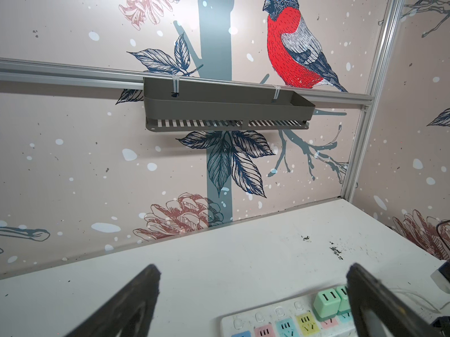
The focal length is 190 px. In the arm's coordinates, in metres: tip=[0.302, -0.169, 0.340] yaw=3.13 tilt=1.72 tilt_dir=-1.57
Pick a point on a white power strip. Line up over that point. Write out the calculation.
White power strip: pixel (286, 318)
Going straight down, the gripper lands: below the image
Error right in the image ≈ 0.091 m
Error up in the image ≈ 0.183 m
Image right, in the arm's axes = (cos(yaw), sin(yaw)) = (cos(3.13), sin(3.13)) = (-1.000, 0.012)
Image up, in the arm's axes = (-sin(yaw), cos(yaw)) = (-0.012, -1.000)
Move = error right * image right + error up * image up = 0.091 * (-1.000, 0.012) + 0.183 * (-0.012, -1.000) = (-0.093, -0.182) m
Target = tip + move = (0.302, -0.169) + (-0.093, -0.182) = (0.209, -0.351) m
Length of the move = sqrt((-0.093)^2 + (-0.182)^2) = 0.204 m
Lined up already (within 0.02 m)? 0.204 >= 0.02, so no
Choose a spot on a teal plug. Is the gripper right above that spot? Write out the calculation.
Teal plug: pixel (327, 300)
Going straight down, the gripper lands: below the image
Error right in the image ≈ 0.164 m
Error up in the image ≈ 0.188 m
Image right, in the arm's axes = (cos(yaw), sin(yaw)) = (cos(3.13), sin(3.13)) = (-1.000, 0.012)
Image up, in the arm's axes = (-sin(yaw), cos(yaw)) = (-0.012, -1.000)
Move = error right * image right + error up * image up = 0.164 * (-1.000, 0.012) + 0.188 * (-0.012, -1.000) = (-0.166, -0.186) m
Target = tip + move = (0.302, -0.169) + (-0.166, -0.186) = (0.136, -0.355) m
Length of the move = sqrt((-0.166)^2 + (-0.186)^2) = 0.249 m
Lined up (within 0.02 m)? 0.249 >= 0.02, so no
